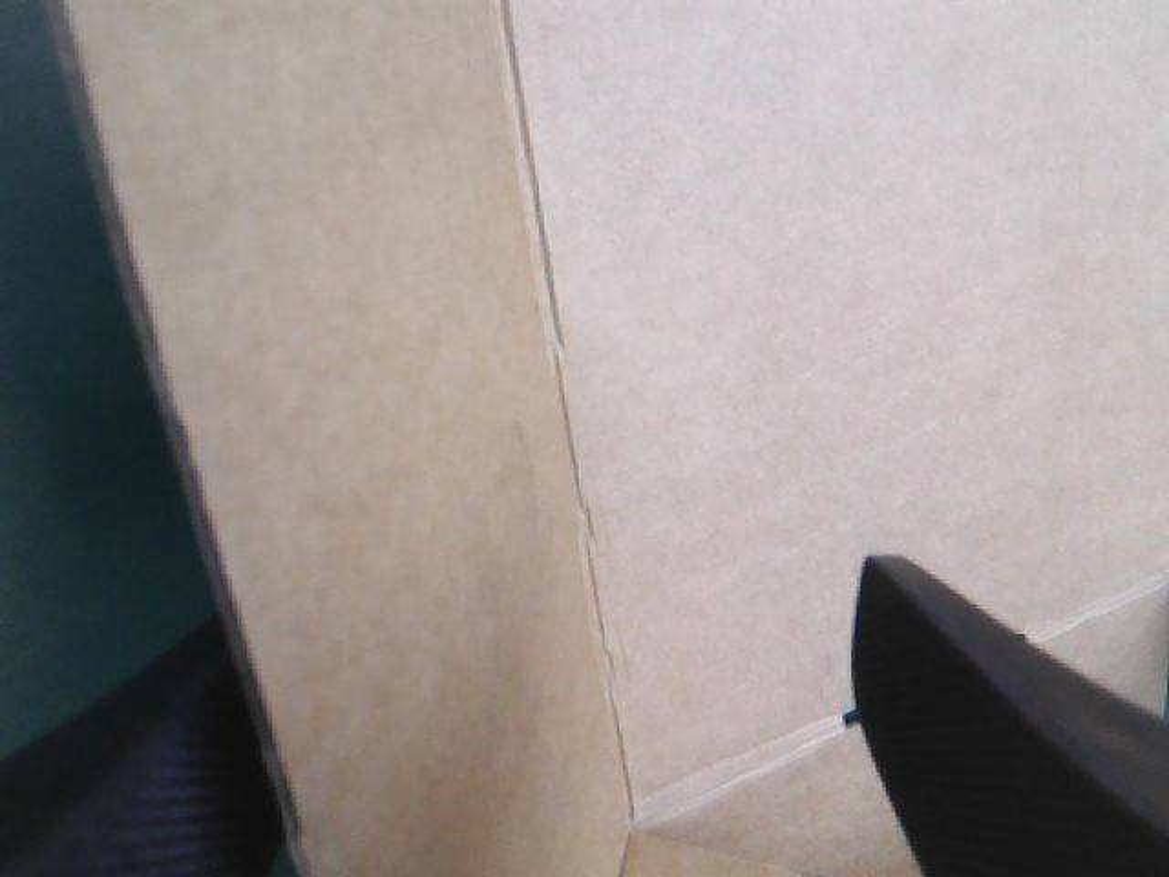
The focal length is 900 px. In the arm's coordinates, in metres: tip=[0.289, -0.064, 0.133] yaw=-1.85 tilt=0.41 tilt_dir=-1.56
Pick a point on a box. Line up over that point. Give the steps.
Box: pixel (822, 273)
Going straight down, the gripper lands at: (465, 490)
Offset right in the picture: about 0.081 m
Offset up in the picture: about 0.036 m
Picture right, in the arm's axes = (cos(yaw), sin(yaw)) = (cos(-1.85), sin(-1.85)) = (-0.276, -0.961)
Picture up, in the arm's axes = (-sin(yaw), cos(yaw)) = (0.961, -0.276)
Move = offset right * picture right + offset up * picture up = 0.081 * (-0.276, -0.961) + 0.036 * (0.961, -0.276) = (0.012, -0.088) m
Target = tip + move = (0.289, -0.064) + (0.012, -0.088) = (0.301, -0.152) m
Length of the move = sqrt(0.012^2 + (-0.088)^2) = 0.089 m
Lined up to begin with (within 0.02 m)? 0.089 >= 0.02, so no
